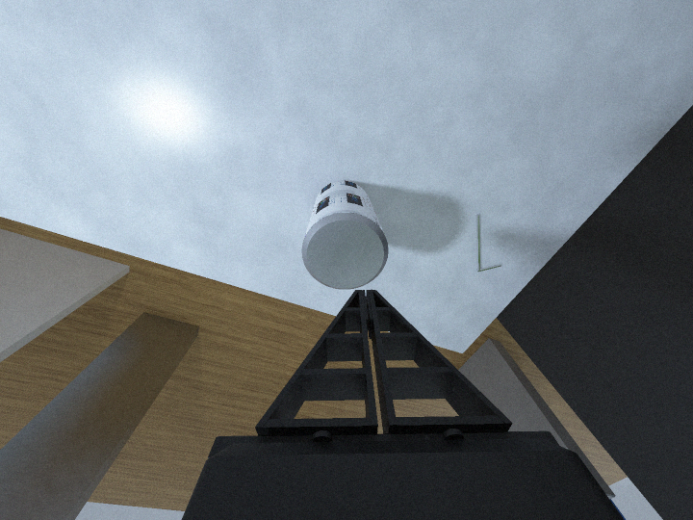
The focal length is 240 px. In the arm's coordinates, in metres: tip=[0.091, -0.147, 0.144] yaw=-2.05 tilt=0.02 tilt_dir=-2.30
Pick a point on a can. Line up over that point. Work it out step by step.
Can: pixel (344, 238)
Where the gripper would land: (358, 255)
Gap right in the picture ≈ -0.011 m
Gap up in the picture ≈ 0.014 m
Picture right, in the arm's axes = (cos(yaw), sin(yaw)) = (cos(-2.05), sin(-2.05)) = (-0.461, -0.887)
Picture up, in the arm's axes = (-sin(yaw), cos(yaw)) = (0.887, -0.461)
Move = gap right × picture right + gap up × picture up = -0.011 × (-0.461, -0.887) + 0.014 × (0.887, -0.461) = (0.017, 0.003) m
Target = tip + move = (0.091, -0.147) + (0.017, 0.003) = (0.108, -0.144) m
Distance to move = √(0.017² + 0.003²) = 0.017 m
Lined up already (within 0.02 m)? 0.017 < 0.02, so yes
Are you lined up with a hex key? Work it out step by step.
Hex key: pixel (478, 248)
Where the gripper would land: (358, 255)
Gap right in the picture ≈ 0.166 m
Gap up in the picture ≈ -0.058 m (measured in the arm's xy plane; from this camera angle, the point appears above the landing spot)
Picture right, in the arm's axes = (cos(yaw), sin(yaw)) = (cos(-2.05), sin(-2.05)) = (-0.461, -0.887)
Picture up, in the arm's axes = (-sin(yaw), cos(yaw)) = (0.887, -0.461)
Move = gap right × picture right + gap up × picture up = 0.166 × (-0.461, -0.887) + (-0.058) × (0.887, -0.461) = (-0.128, -0.121) m
Target = tip + move = (0.091, -0.147) + (-0.128, -0.121) = (-0.037, -0.268) m
Distance to move = √((-0.128)² + (-0.121)²) = 0.176 m
Lined up (within 0.02 m)? 0.176 ≥ 0.02, so no
